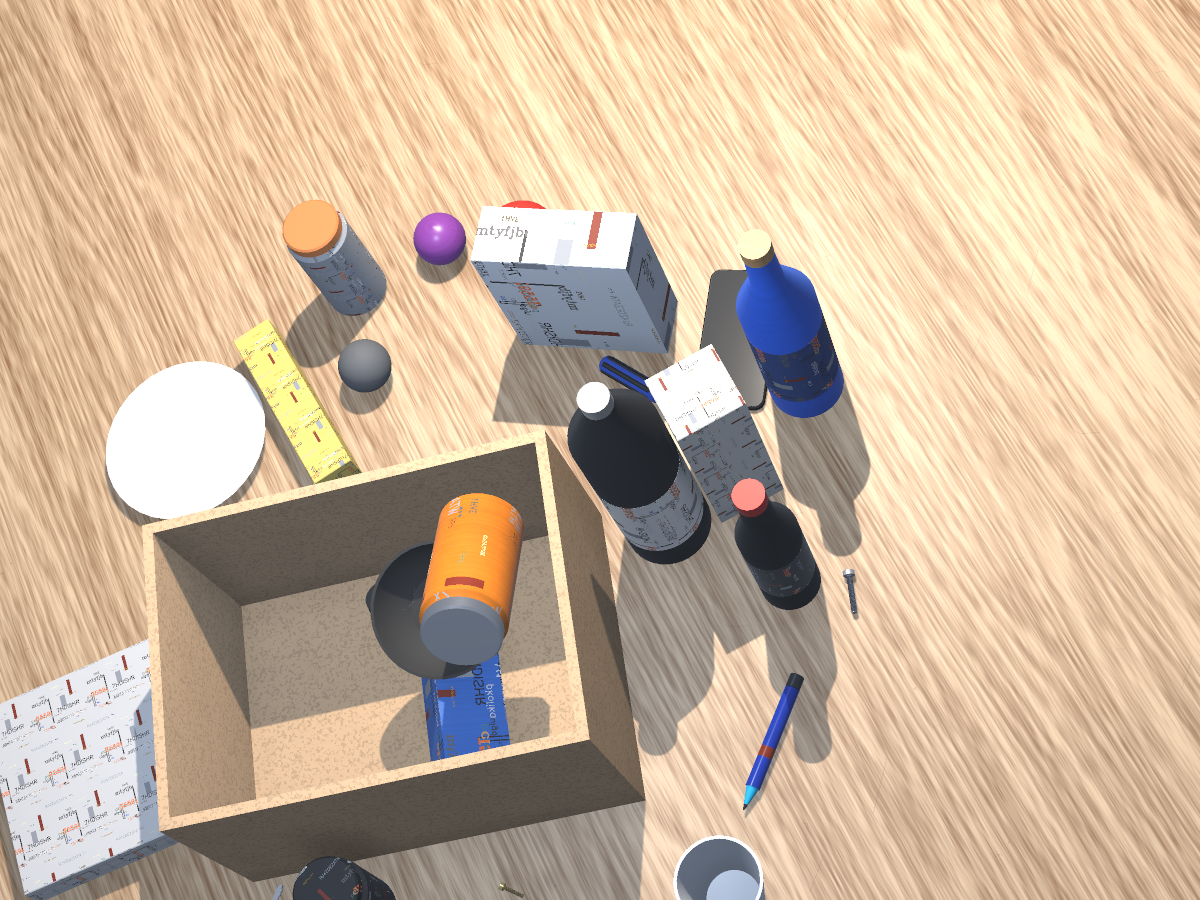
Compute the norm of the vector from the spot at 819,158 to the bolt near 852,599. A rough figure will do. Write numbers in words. Fifty centimetres
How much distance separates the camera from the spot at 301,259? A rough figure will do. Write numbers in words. Two hundred twenty-four centimetres
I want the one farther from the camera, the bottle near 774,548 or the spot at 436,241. The spot at 436,241
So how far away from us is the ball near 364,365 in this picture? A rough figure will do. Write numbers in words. Two hundred twenty-six centimetres
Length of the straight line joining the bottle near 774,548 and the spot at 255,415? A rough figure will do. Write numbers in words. Sixty-five centimetres
